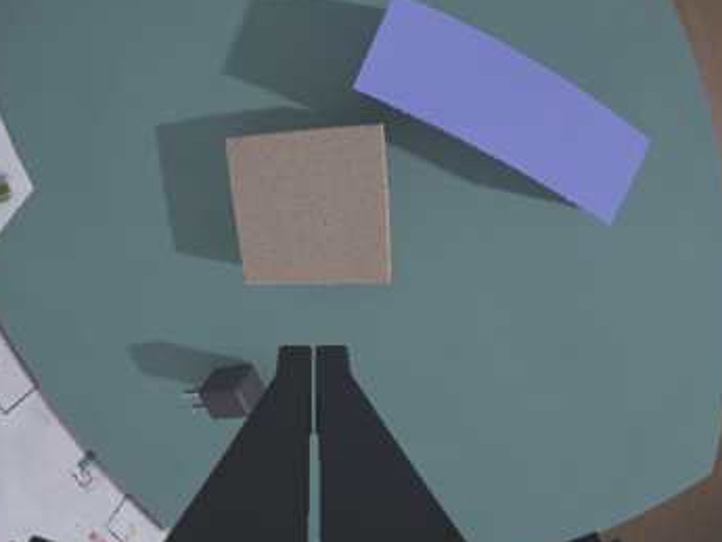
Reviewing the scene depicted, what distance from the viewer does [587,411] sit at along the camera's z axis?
0.817 feet

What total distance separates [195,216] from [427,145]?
0.136 meters

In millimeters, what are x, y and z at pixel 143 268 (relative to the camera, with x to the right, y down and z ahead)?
(-140, 1, 234)

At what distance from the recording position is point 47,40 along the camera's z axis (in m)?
0.177

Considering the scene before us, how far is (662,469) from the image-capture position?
27.5 cm

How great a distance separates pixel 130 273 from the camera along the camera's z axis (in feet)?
0.774

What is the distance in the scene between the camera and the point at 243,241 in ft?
0.639

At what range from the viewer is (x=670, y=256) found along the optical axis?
0.202m

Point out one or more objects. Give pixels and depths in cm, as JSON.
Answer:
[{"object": "box", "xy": [312, 206], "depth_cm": 18.5}, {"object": "block", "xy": [503, 105], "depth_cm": 15.3}, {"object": "charger", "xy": [229, 392], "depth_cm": 22.5}]

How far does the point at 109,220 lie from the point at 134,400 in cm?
15.6

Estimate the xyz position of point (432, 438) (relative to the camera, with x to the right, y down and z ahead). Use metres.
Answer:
(0.052, 0.118, 0.265)

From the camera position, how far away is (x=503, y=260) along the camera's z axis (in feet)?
0.696

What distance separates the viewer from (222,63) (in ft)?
0.598
